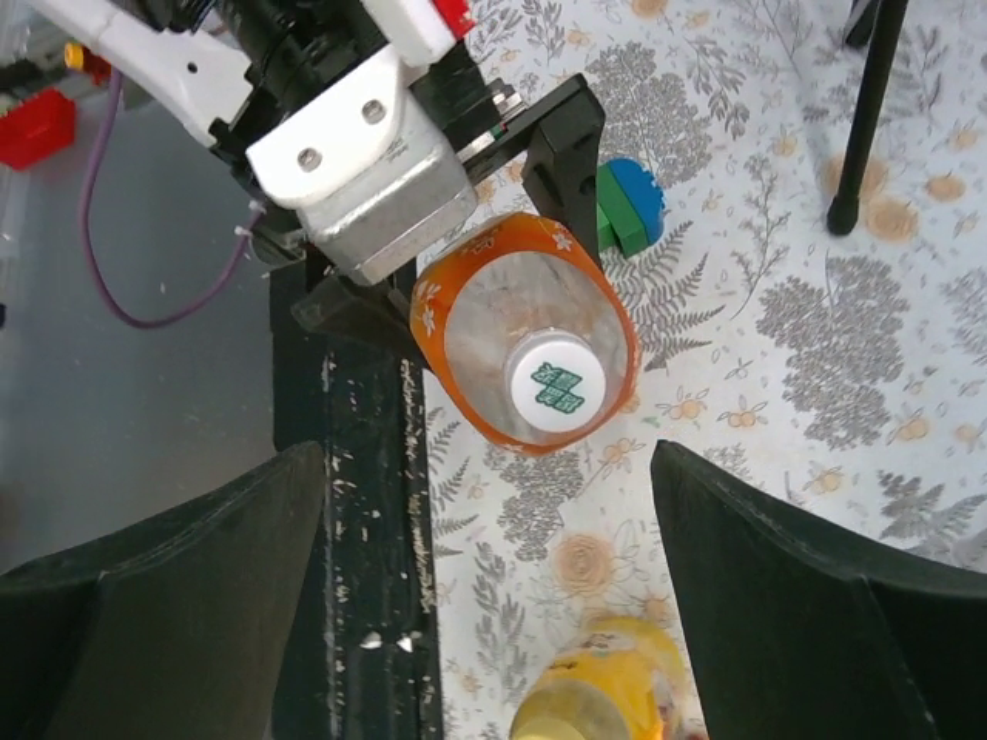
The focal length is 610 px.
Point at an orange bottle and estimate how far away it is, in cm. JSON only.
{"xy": [549, 392], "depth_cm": 18.2}
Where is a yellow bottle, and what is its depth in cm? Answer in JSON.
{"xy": [611, 686], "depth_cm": 23.2}
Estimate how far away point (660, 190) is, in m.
0.434
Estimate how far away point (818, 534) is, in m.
0.088
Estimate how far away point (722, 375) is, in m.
0.410
